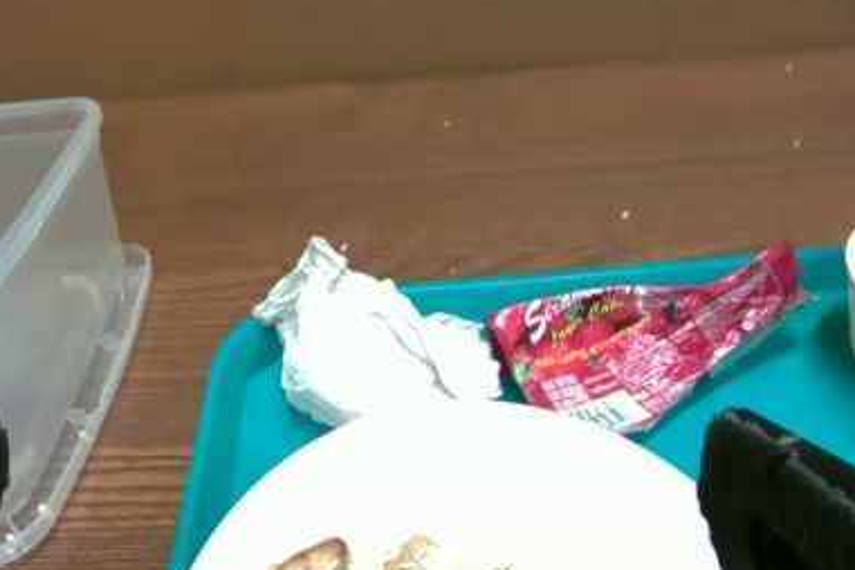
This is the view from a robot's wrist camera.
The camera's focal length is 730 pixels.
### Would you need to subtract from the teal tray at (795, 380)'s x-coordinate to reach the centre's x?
yes

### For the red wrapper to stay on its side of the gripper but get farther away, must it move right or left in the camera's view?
right

